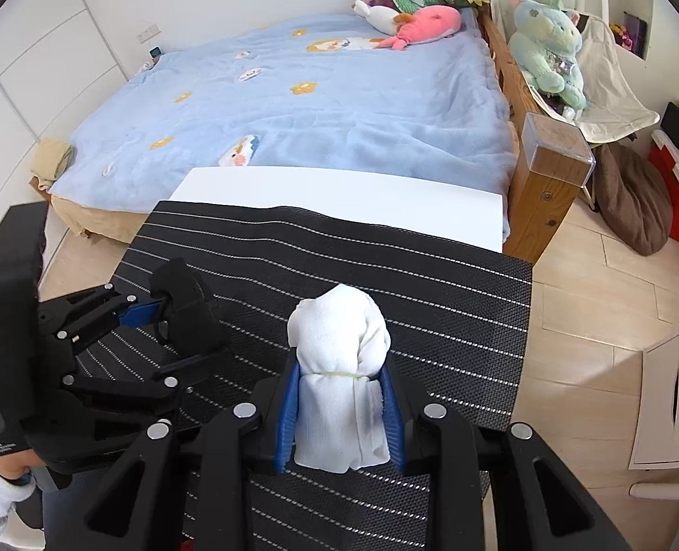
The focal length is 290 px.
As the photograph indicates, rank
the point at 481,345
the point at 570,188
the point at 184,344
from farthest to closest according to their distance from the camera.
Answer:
the point at 570,188 → the point at 481,345 → the point at 184,344

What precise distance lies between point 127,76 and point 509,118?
2513mm

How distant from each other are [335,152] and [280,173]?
0.09 meters

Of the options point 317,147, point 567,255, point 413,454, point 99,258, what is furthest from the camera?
point 99,258

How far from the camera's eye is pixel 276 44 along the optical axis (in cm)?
88.4

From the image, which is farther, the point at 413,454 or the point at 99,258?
the point at 99,258

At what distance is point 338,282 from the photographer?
0.729 ft

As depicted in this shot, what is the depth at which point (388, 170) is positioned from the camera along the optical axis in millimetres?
318

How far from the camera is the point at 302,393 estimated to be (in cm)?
10.4

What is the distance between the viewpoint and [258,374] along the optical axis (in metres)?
0.20

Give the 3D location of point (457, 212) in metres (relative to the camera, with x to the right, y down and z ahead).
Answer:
(0.103, -0.056, 0.236)

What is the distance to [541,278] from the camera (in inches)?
26.52

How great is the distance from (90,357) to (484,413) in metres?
0.39

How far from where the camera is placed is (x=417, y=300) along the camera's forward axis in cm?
20.2

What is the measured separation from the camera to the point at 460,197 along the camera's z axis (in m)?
0.24

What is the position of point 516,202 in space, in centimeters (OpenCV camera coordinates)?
(18.0, -7.6, 25.1)

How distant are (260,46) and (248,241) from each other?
1.18 meters

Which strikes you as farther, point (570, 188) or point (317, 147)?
point (317, 147)

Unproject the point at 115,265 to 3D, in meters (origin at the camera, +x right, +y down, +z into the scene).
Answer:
(-0.994, -0.052, 1.020)

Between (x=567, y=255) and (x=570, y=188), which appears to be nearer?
(x=570, y=188)

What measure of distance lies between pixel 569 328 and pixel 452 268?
0.67 metres

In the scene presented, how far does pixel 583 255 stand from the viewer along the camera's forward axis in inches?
26.54

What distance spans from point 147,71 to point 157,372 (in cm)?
196.1
